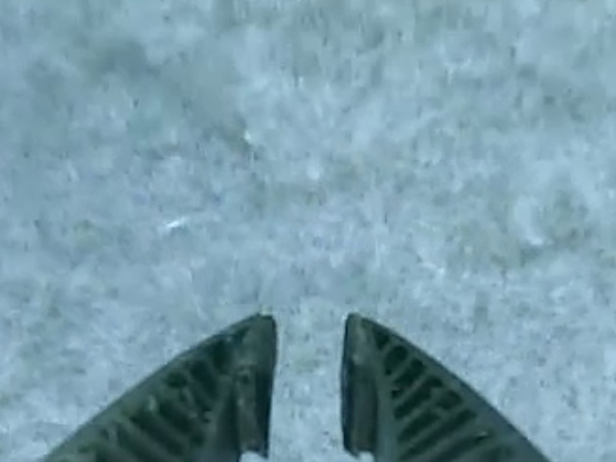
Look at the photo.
The spot at 363,100 is at a depth of 21.0 cm.
The actual distance between the spot at 49,442 and the spot at 322,143 is close to 9.9 cm.
The depth of the spot at 254,134 is 21.1 cm.
The real-world distance between the spot at 173,169 and the spot at 613,331 is approximately 11.6 cm.
The camera's distance to the spot at 322,143 comes out to 21.1 cm.
